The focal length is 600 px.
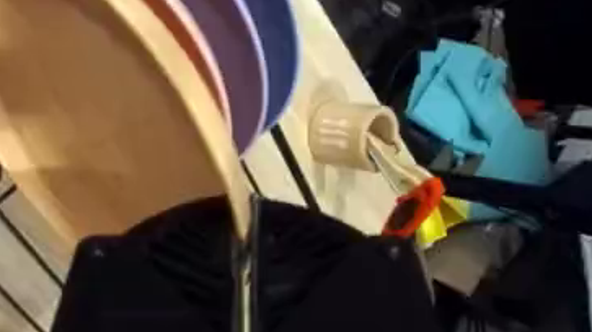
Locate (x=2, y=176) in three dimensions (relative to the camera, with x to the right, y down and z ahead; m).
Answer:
(-0.172, 0.006, 0.335)

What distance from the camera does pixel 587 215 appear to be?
48.76 inches

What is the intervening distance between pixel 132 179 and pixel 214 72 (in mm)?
55

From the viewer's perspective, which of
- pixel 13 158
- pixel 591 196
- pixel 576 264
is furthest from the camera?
pixel 576 264

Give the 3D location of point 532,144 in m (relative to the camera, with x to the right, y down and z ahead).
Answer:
(0.765, -0.072, 2.032)

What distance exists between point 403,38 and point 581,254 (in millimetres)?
934

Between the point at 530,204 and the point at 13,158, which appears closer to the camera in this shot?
the point at 13,158

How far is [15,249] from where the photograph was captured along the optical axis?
1.142 feet

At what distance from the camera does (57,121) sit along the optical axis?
24.3 cm

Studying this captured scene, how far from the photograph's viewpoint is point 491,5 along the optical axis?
86.11 inches

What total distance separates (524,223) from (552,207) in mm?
800

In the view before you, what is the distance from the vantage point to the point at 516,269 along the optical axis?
83.48 inches

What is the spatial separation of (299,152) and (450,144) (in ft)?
4.524

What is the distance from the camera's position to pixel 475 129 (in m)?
1.900

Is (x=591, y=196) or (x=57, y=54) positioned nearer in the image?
(x=57, y=54)

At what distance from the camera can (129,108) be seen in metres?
0.219

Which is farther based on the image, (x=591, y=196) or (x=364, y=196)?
(x=591, y=196)

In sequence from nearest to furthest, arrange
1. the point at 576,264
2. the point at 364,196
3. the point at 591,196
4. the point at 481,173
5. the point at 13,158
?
the point at 13,158 < the point at 364,196 < the point at 591,196 < the point at 576,264 < the point at 481,173

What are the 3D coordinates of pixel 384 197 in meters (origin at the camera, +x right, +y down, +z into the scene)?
(0.092, 0.034, 0.644)

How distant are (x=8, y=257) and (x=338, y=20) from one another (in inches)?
66.80

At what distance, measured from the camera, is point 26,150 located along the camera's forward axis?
25.9 centimetres

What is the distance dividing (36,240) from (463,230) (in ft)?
5.700

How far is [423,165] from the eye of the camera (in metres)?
1.785
